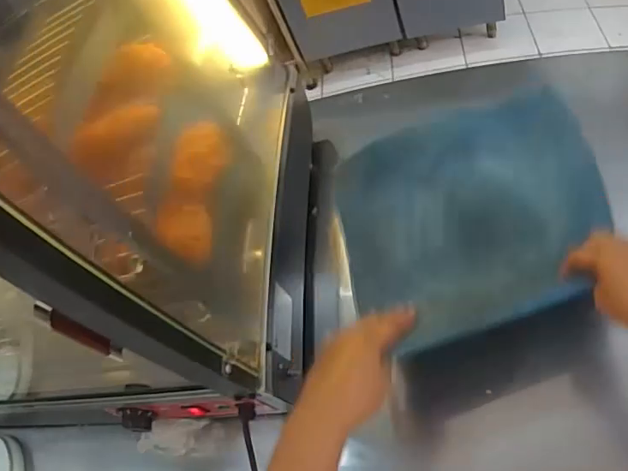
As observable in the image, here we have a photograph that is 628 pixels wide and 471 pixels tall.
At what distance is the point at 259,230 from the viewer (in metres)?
0.606

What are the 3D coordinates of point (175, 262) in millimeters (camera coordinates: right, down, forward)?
(-124, 21, 456)

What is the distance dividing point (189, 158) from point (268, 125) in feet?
0.452

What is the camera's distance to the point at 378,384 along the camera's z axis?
0.442 metres

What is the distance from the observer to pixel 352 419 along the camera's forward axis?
40.8cm

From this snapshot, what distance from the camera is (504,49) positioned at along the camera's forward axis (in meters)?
1.999

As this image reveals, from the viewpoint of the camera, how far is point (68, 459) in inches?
54.68

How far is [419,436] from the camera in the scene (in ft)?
2.190

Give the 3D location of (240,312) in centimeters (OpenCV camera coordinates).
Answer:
(-7.9, 7.9, 55.2)

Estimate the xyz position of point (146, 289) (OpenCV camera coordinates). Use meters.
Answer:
(-0.142, 0.040, 0.425)

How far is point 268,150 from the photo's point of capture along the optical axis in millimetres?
653

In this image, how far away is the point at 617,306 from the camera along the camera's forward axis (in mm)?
389

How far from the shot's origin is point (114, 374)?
0.794m
